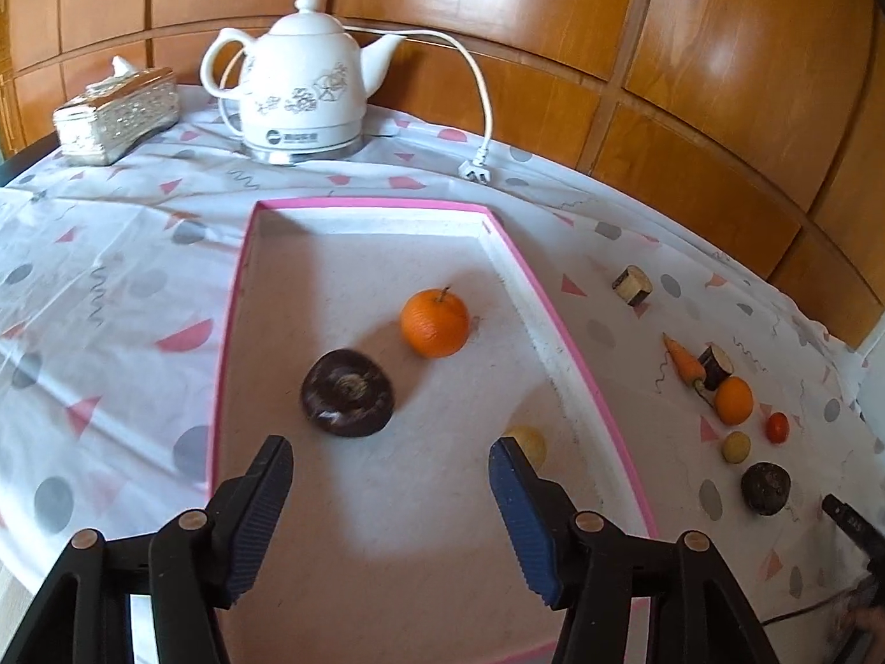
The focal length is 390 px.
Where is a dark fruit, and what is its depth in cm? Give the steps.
Location: (345, 394)
Opposite edges: (310, 369), (386, 423)
Size in the image = √((386 - 310)² + (423 - 369)²) = 93 px
Real size ≈ 4.3 cm
Distance = focal length · real size / size in the image = 390 · 4.3 / 93 = 18.0 cm
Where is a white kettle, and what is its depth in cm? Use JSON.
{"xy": [309, 81], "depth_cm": 32.8}
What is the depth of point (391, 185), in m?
0.336
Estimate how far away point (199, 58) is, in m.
0.480
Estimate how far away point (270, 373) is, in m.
0.204
